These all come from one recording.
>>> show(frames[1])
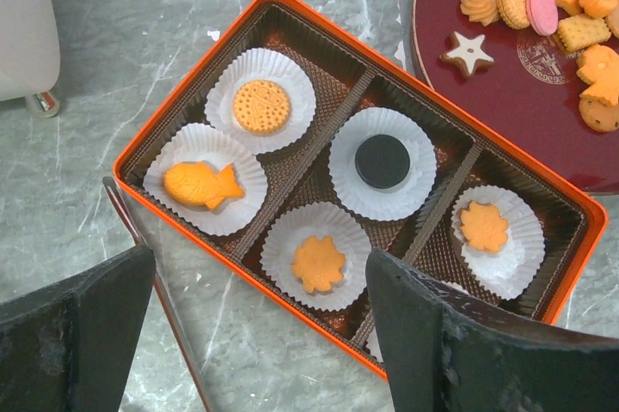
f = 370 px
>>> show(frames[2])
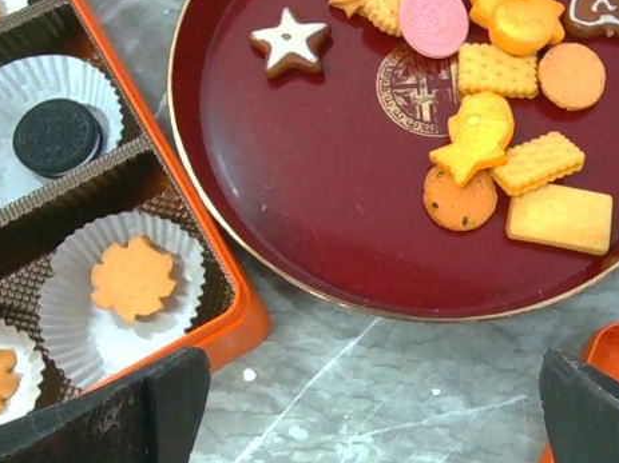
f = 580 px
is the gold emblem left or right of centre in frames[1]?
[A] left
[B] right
[B] right
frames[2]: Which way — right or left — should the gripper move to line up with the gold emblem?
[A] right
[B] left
[A] right
